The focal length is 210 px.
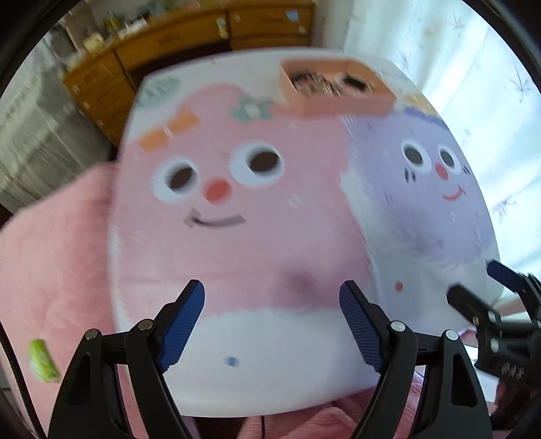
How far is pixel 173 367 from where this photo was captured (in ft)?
0.612

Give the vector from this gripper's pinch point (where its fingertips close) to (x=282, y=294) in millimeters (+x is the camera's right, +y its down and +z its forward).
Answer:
(14, 35, 82)

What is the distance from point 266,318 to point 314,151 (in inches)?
8.53

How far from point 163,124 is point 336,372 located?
43.6 centimetres

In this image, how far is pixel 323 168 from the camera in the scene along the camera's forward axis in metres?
0.255

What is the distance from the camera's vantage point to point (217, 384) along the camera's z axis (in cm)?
18.2

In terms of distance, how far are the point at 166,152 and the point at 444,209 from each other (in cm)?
43.4

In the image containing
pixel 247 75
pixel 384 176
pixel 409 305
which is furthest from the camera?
pixel 247 75

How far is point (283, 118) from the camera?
0.926ft

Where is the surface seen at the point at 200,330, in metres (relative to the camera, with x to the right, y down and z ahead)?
(-0.076, 0.111, 0.201)

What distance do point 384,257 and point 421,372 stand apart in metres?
0.180

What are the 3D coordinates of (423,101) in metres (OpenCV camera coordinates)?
(0.363, -0.299, 0.317)

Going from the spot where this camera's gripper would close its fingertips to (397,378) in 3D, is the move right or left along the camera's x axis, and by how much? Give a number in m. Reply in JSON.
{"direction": "right", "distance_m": 0.041}

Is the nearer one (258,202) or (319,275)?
(319,275)

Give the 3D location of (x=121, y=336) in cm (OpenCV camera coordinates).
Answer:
(-6.3, 4.6, 6.3)

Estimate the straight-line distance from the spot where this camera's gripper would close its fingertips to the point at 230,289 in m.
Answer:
0.098

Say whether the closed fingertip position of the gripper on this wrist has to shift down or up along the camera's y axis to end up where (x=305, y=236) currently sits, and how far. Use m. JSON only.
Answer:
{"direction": "up", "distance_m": 0.026}

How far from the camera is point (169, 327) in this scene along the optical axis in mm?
70

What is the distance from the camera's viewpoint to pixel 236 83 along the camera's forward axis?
31.4 centimetres

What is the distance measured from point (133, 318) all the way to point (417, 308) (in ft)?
1.178

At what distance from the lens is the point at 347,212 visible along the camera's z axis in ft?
0.780

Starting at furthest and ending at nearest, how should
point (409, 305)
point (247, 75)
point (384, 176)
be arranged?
point (247, 75), point (384, 176), point (409, 305)

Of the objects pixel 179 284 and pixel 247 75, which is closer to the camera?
pixel 179 284

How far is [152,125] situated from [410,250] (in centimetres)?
44.3

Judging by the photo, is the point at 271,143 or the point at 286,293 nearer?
the point at 286,293

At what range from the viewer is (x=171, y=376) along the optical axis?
0.599 ft

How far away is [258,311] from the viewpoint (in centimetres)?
20.8
